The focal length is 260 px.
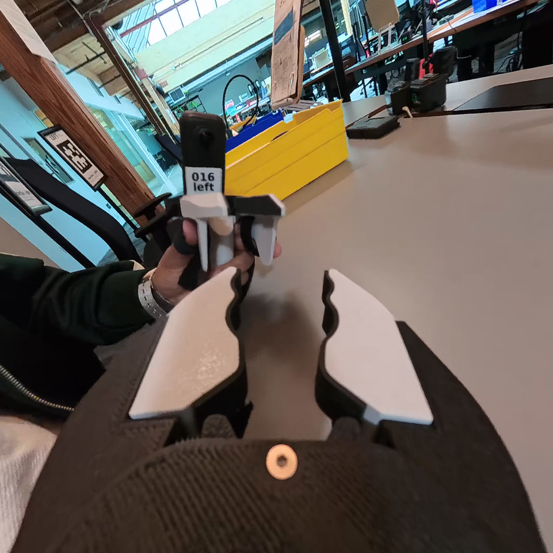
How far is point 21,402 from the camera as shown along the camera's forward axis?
235mm

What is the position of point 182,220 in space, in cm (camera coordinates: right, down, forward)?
(-7.9, -4.7, 22.1)

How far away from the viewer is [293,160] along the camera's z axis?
484 mm

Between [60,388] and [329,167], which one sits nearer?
[60,388]

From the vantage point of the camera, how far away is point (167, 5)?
16.799 feet

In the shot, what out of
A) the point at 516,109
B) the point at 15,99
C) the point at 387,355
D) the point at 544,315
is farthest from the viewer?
the point at 15,99

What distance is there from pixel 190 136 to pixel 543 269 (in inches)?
12.47

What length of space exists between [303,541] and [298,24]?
1337 millimetres

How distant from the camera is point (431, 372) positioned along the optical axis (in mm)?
72

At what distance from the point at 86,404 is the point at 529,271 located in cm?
26.0

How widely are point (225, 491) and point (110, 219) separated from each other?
4.832ft

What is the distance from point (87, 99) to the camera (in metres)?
5.162

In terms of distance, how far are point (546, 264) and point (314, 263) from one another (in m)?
0.196

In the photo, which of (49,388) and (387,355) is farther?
(49,388)

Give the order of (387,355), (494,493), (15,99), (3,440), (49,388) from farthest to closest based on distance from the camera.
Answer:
(15,99) → (49,388) → (3,440) → (387,355) → (494,493)

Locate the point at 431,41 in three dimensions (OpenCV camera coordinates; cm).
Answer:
(102.8, -155.1, 171.5)

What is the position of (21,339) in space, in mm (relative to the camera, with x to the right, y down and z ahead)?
(-266, 67, 274)

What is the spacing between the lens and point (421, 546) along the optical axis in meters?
0.039

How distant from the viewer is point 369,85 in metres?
4.342

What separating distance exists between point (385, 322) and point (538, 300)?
150 mm

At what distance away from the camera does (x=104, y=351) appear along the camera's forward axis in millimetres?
370

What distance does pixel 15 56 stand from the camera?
131.5 centimetres

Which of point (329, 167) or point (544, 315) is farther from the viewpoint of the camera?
point (329, 167)
